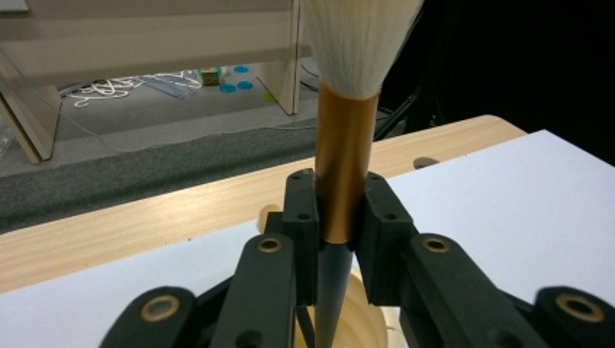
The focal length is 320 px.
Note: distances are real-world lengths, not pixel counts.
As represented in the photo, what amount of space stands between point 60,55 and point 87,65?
8.5 centimetres

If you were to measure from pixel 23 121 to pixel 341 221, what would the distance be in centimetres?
156.4

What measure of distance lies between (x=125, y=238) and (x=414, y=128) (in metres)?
1.42

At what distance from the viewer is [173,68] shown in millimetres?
1354

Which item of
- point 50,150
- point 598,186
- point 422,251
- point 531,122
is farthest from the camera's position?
point 50,150

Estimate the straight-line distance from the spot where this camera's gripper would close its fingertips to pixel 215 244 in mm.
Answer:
236

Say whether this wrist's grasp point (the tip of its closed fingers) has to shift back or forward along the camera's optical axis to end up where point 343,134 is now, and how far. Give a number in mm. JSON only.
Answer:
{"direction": "back", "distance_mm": 34}

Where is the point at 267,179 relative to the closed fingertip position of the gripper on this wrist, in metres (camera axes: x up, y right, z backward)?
(0.001, -0.063, -0.313)

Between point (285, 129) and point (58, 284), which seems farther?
point (285, 129)

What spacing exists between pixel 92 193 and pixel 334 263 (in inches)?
55.65

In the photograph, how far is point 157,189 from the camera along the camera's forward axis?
127.1 centimetres

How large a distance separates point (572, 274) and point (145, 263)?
1.401 ft

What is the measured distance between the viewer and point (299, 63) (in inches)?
62.82

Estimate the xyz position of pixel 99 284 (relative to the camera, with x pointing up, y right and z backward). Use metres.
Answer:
(-0.098, -0.184, -0.276)

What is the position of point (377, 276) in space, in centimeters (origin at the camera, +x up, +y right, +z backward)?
(-2.6, 1.8, -8.1)

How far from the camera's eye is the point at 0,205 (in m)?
1.15

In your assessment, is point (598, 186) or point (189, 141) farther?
point (189, 141)

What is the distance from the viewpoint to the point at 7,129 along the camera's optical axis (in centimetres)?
134.5

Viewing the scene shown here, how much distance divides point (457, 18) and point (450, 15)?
2.9cm

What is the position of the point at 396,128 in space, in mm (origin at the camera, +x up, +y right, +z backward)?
(247, 479, -1690)

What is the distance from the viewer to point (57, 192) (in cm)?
121.7

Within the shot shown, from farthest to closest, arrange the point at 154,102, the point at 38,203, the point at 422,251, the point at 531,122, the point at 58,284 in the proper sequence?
the point at 154,102
the point at 38,203
the point at 531,122
the point at 58,284
the point at 422,251

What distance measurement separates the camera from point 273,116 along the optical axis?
1.76m

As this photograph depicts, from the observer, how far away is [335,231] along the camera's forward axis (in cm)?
9.4

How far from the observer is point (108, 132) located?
1528 mm

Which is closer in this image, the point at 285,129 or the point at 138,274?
the point at 138,274

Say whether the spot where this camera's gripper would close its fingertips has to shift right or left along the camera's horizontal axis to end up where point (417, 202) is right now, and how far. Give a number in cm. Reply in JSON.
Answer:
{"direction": "right", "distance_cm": 12.4}
